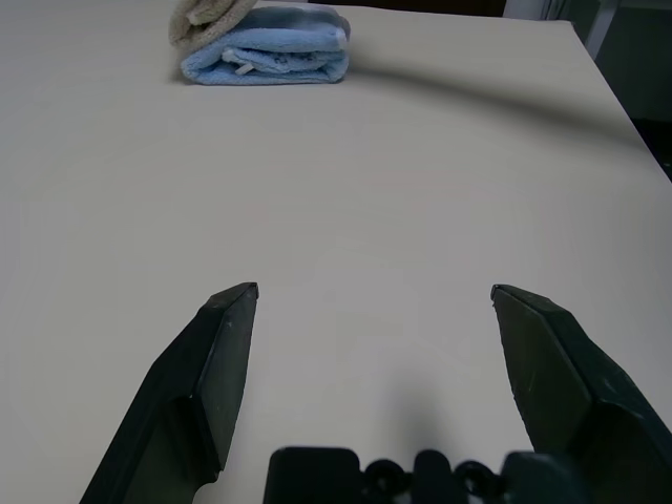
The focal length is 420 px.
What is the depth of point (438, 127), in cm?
36.6
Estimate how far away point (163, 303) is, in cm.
20.6
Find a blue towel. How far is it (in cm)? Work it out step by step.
Pixel: (292, 44)
Edges: (203, 47), (347, 42)
Size in the image = √((347 − 203)² + (47 − 42)²) = 144 px
True size ≈ 14.5 cm
Depth = focal length × true size ÷ size in the image = 420 × 14.5 ÷ 144 = 42.3 cm
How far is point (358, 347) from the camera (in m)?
0.194
